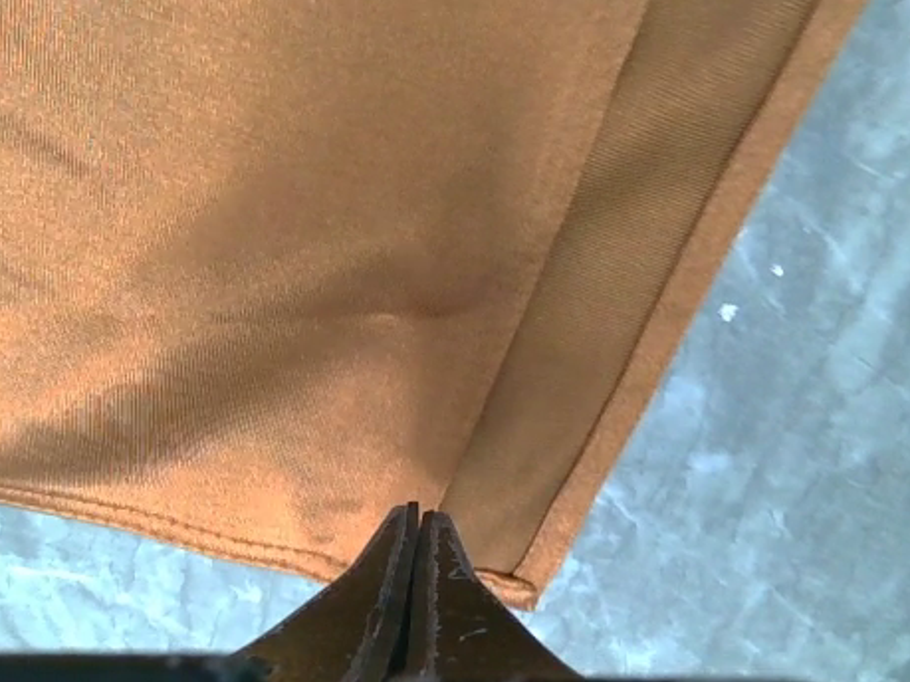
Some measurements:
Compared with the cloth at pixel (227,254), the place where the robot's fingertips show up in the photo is lower.
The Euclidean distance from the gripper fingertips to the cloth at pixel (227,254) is 0.063 m.
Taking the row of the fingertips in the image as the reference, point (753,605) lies below it.
